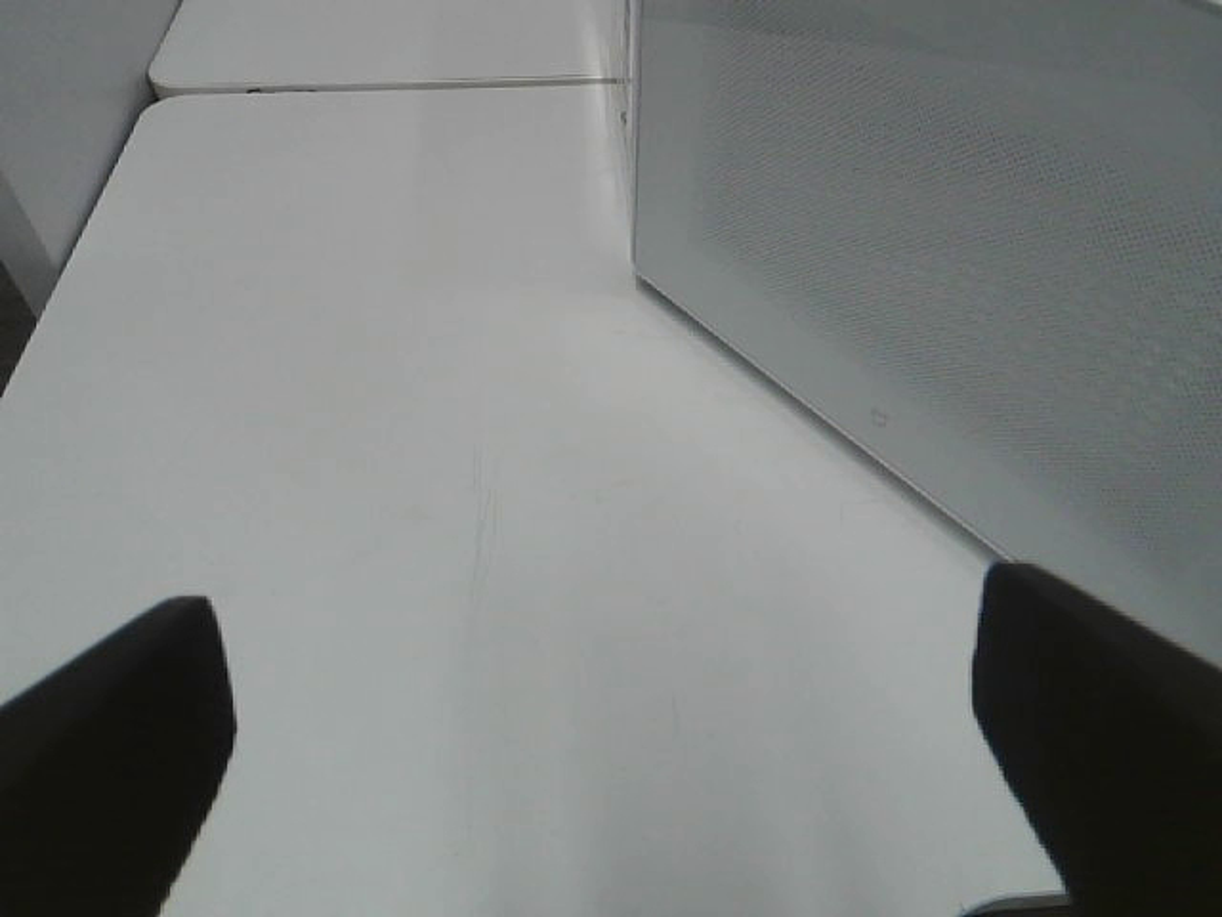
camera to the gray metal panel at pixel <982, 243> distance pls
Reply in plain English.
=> The gray metal panel at pixel <982, 243> appears at a camera distance of 34.7 cm.
